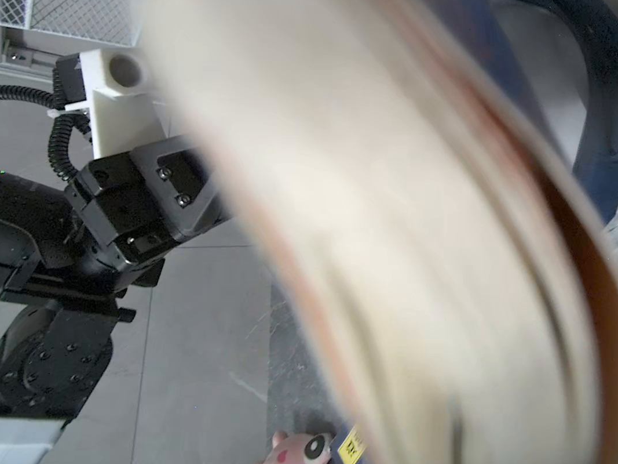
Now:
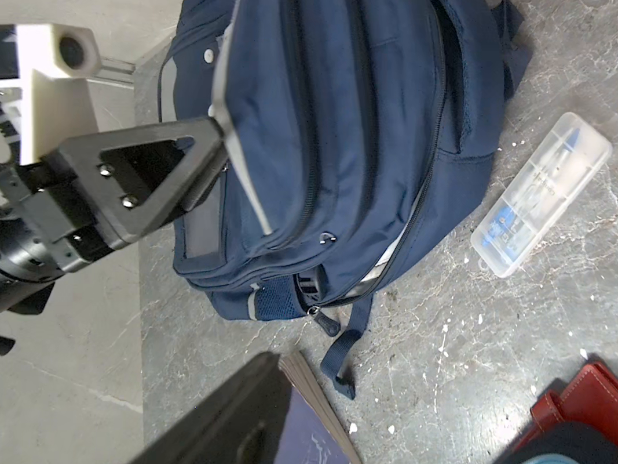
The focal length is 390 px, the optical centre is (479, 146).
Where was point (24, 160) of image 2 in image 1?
moved
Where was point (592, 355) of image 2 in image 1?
out of view
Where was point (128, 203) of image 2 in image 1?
moved
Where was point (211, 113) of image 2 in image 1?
moved
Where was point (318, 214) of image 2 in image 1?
moved
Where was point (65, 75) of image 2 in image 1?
moved
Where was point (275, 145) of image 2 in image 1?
moved
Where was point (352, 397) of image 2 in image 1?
hidden
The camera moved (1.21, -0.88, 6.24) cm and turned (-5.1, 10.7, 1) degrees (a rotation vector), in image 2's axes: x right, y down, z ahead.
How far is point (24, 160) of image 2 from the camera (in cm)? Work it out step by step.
Same point in image 1: it moved, so can't triangulate
Estimated depth: about 21.0 cm
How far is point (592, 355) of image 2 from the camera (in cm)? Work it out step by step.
Same point in image 1: out of view, so can't triangulate
Estimated depth: about 27.8 cm
